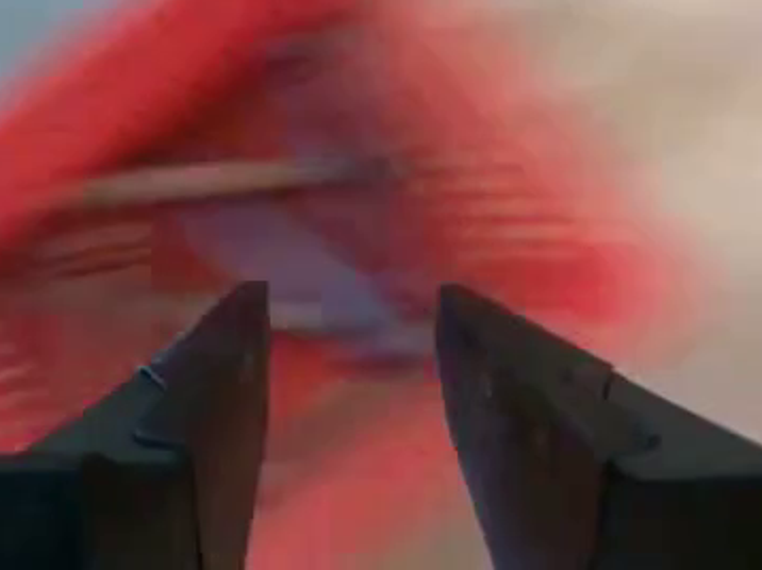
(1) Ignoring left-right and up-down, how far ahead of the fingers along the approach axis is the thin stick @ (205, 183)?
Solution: Approximately 8.4cm
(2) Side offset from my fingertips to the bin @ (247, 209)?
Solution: Left by 2.3cm
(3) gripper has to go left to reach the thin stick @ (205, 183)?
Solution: Yep
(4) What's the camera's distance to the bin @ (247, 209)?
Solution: Approximately 19.1cm
